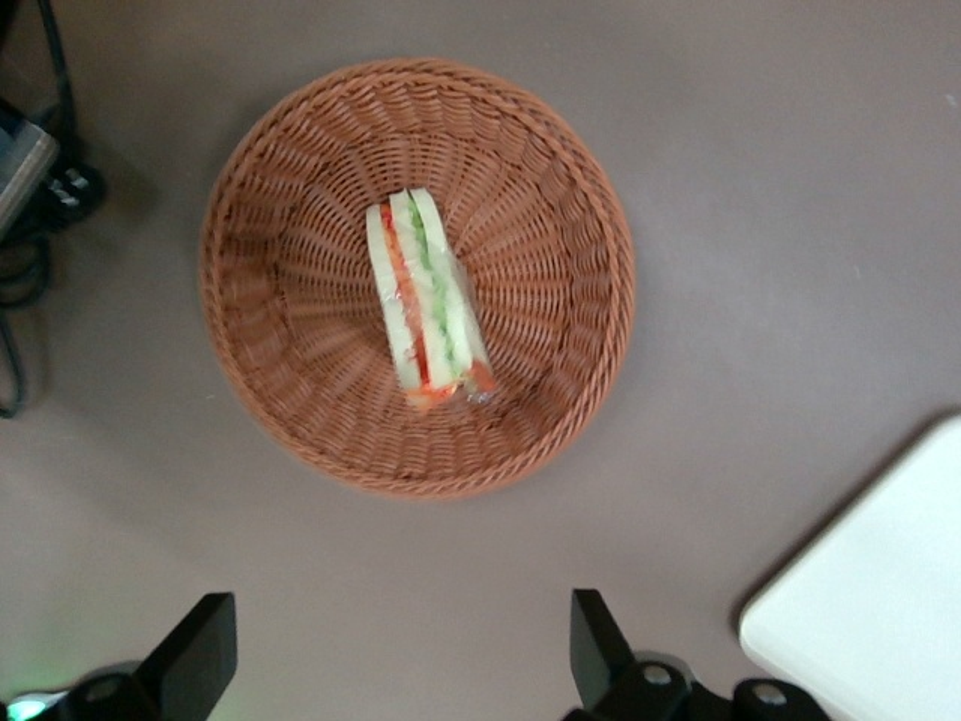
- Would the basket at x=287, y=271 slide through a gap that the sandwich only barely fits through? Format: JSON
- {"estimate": "no"}
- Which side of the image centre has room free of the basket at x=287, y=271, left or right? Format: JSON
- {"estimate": "right"}
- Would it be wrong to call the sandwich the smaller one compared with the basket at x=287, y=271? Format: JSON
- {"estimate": "no"}
